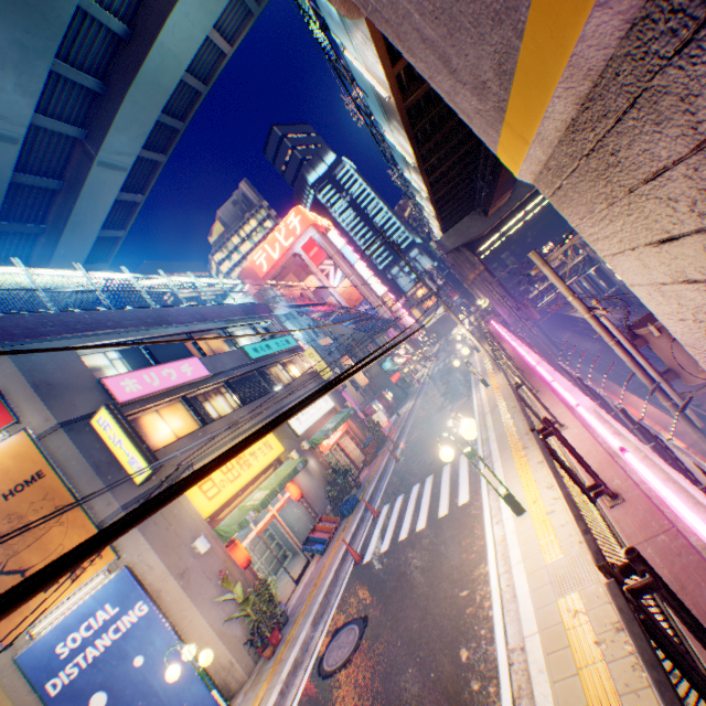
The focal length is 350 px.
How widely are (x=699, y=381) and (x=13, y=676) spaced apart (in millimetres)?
16811

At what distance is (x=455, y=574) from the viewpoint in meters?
7.46

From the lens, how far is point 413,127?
11719mm

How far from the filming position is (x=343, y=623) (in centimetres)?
888

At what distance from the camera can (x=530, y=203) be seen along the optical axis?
29.7 m

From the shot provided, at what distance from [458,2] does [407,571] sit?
10.2 metres

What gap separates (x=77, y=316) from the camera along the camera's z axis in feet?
42.3

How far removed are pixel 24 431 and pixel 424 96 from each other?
15119 mm

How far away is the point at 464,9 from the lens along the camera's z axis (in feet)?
7.46

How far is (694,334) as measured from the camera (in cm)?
309

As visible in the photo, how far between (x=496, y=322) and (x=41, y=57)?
33.0 metres

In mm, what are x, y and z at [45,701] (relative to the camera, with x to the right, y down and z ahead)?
(-7058, 7995, 8109)

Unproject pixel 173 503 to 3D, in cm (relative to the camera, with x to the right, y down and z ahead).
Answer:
(-561, 471, 1104)

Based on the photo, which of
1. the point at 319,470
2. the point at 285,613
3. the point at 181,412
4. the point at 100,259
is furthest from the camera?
the point at 100,259

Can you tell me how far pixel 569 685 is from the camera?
404cm

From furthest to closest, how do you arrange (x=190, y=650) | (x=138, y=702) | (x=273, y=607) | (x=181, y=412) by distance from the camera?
(x=181, y=412)
(x=273, y=607)
(x=138, y=702)
(x=190, y=650)

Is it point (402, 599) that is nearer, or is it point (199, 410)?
point (402, 599)

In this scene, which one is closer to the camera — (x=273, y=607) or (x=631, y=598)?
(x=631, y=598)

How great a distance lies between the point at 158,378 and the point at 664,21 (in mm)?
15179

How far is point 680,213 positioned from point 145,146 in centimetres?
2887

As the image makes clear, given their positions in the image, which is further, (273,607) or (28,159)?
(28,159)

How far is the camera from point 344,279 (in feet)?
186

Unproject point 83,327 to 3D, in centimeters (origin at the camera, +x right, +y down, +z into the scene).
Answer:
(-975, -94, 1277)
